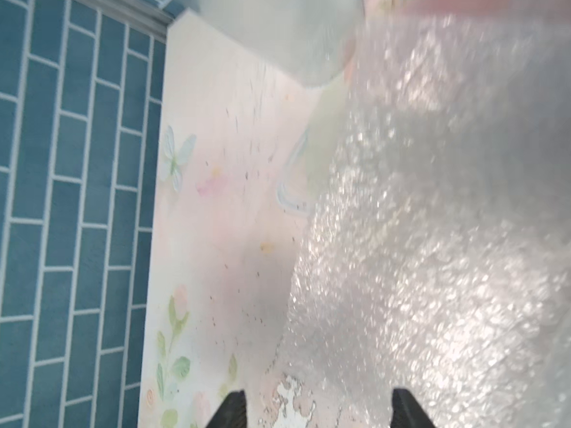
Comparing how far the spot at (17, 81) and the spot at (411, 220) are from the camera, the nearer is the spot at (411, 220).
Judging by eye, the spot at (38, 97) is 0.495 m from the camera.
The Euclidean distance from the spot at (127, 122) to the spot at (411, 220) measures 0.520 m.
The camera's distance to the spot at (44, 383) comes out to 0.490 m.
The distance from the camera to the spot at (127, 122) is 0.575 m.
